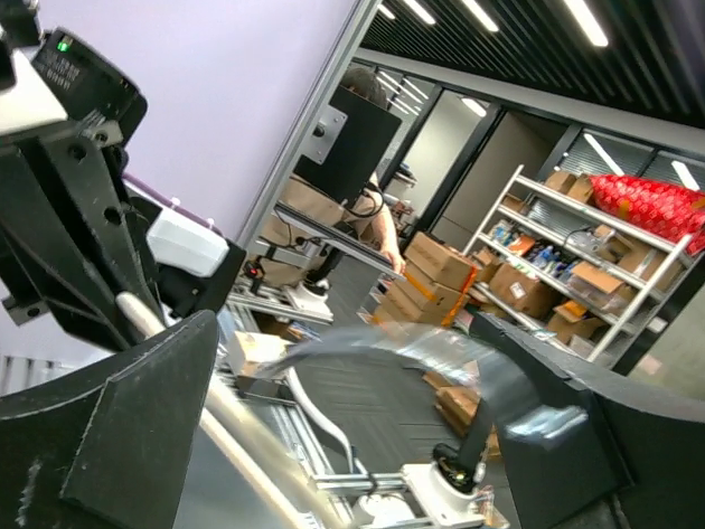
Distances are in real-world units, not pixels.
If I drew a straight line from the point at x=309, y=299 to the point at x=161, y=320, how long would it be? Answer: roughly 1.30 m
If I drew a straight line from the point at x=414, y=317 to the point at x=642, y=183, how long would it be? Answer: roughly 2.01 m
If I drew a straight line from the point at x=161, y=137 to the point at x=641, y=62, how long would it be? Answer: roughly 3.56 m
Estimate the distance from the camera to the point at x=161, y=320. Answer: roughly 0.22 m
